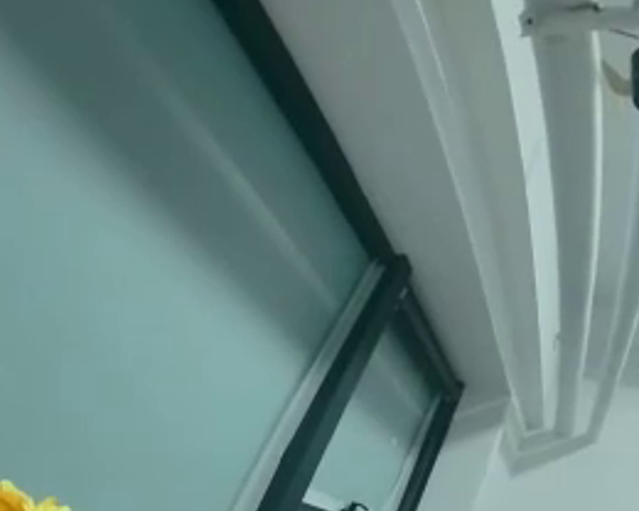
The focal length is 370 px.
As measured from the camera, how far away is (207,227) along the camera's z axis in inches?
32.80

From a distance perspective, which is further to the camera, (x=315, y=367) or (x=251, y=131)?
(x=315, y=367)

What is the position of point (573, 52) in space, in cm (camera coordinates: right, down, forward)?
(52.8, -50.0, 72.4)

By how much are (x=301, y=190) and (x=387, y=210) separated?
26.8 cm

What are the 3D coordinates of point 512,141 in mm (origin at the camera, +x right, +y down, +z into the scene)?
(521, -351, 994)

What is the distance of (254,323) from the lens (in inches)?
35.89

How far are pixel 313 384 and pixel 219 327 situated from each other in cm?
33.1

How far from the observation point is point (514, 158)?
1.025 meters

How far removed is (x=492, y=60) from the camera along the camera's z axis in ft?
2.876

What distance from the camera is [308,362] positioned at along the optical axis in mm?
1042

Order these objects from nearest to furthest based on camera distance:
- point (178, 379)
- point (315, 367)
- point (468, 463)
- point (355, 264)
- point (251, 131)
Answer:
point (178, 379) → point (251, 131) → point (315, 367) → point (355, 264) → point (468, 463)

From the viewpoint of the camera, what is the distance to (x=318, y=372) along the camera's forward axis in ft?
3.372

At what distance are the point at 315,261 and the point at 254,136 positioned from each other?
363 mm

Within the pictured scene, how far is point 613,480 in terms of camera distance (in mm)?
1624

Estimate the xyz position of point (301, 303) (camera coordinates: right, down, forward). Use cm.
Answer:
(-5.2, 12.8, 102.9)

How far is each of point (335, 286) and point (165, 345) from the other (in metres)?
0.541

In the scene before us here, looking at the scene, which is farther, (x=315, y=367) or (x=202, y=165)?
(x=315, y=367)

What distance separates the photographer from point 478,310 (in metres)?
1.246

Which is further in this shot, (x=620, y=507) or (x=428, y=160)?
(x=620, y=507)

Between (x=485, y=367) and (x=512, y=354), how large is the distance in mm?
174

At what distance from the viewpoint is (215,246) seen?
2.777 feet

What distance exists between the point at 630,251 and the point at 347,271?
913mm

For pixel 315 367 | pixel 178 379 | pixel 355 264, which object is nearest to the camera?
pixel 178 379
